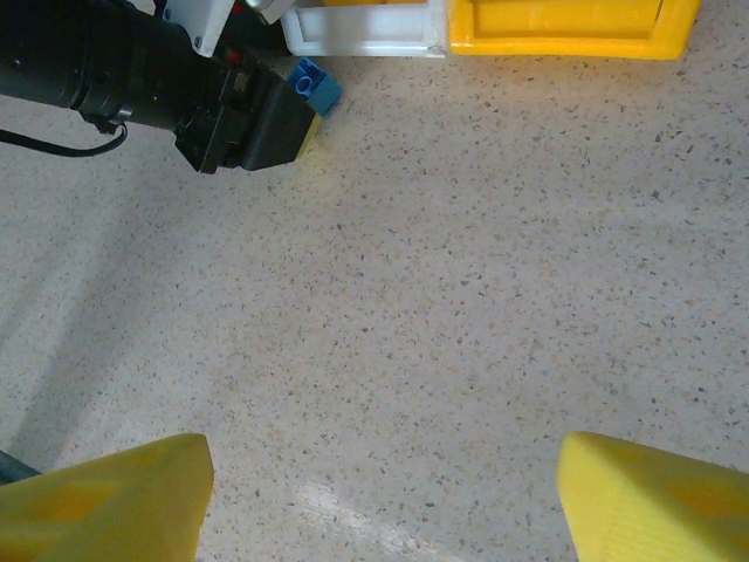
The blue lego at 310,81 is how far from the camera? Give it in meters.
Answer:
0.313
Please state the horizontal and vertical adjustment that aligns the gripper's axis with the yellow bin at 586,28. Give it in meters. Use signs: + is right and up.
Answer:
+0.105, +0.087
Does the blue lego at 310,81 appear on the right-hand side relative to the gripper?
Answer:
No
How far vertically does the blue lego at 310,81 sit from the gripper's forward line, in the gripper's own frame? Give it in meters. Use signs: + is up.
Answer:
+0.059
